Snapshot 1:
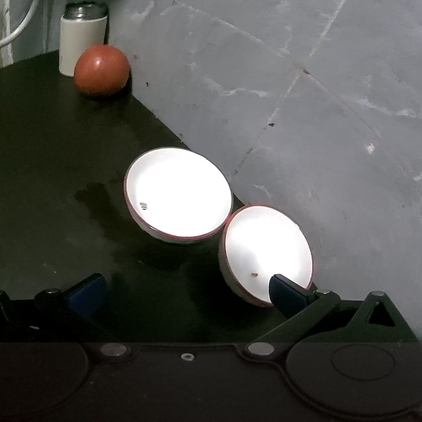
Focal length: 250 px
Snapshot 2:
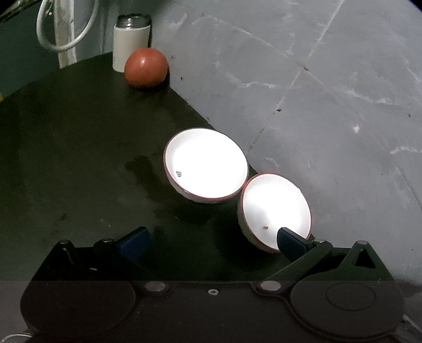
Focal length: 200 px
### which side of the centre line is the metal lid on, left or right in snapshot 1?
left

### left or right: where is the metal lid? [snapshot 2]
left

